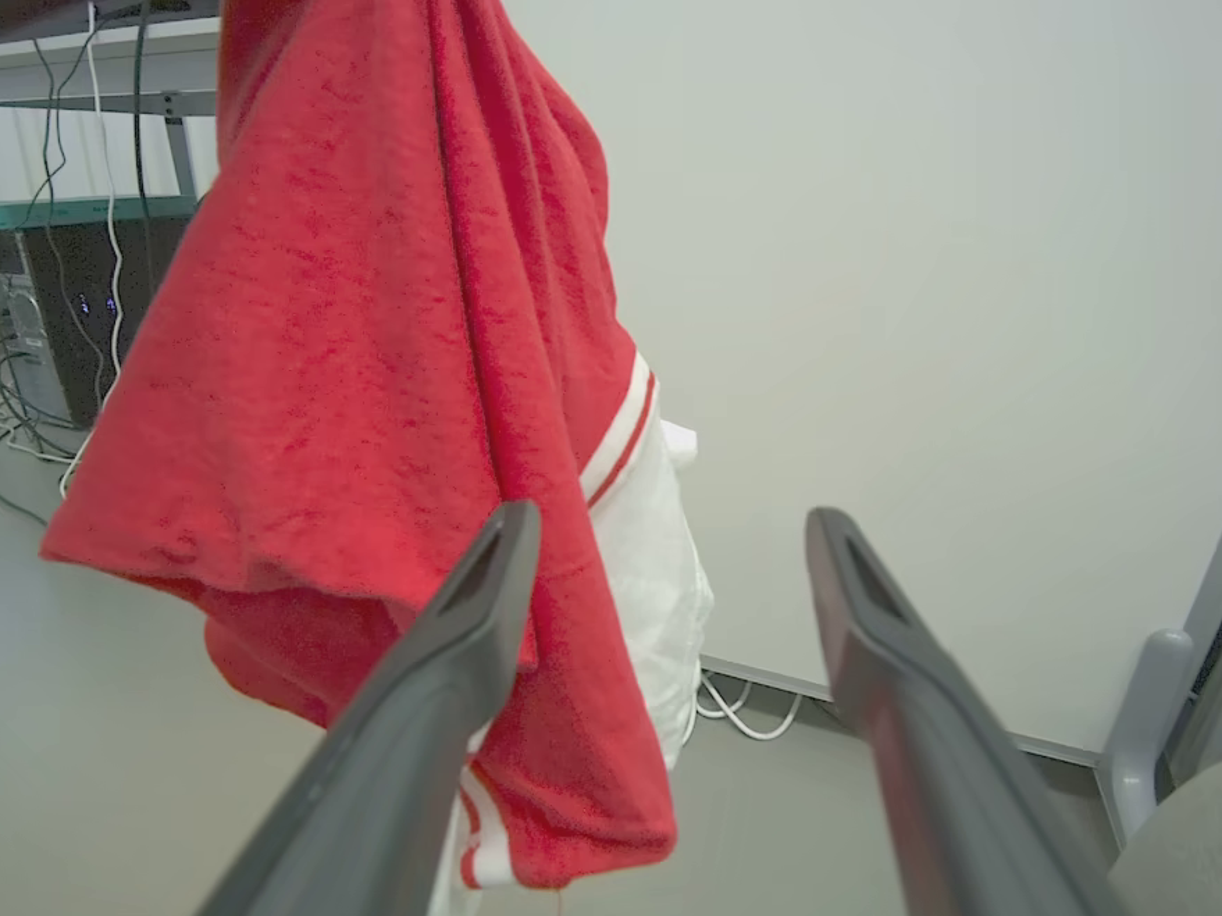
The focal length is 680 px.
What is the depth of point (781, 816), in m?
0.703
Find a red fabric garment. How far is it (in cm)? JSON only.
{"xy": [388, 378], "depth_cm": 13.3}
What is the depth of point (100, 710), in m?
0.786
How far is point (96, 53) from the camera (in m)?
0.920
